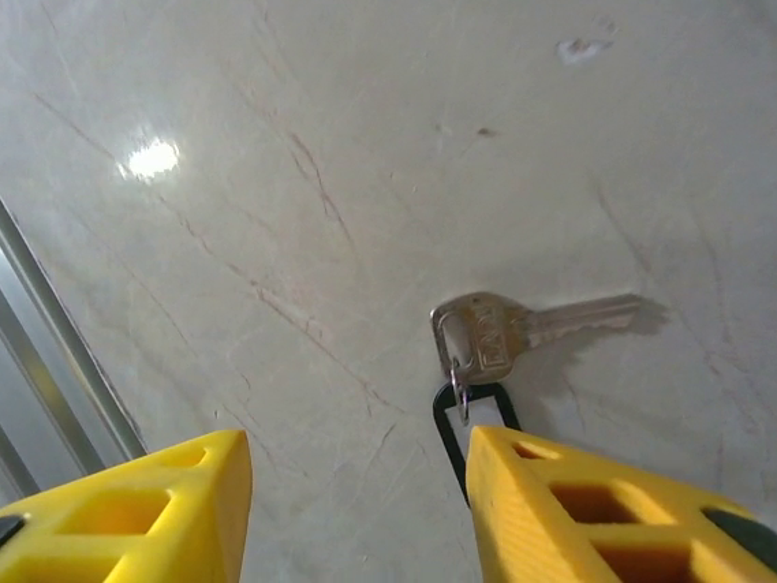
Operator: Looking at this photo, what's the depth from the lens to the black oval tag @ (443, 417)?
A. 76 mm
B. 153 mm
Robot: B
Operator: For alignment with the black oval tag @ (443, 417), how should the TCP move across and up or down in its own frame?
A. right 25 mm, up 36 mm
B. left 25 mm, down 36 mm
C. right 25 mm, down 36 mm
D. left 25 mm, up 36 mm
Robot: C
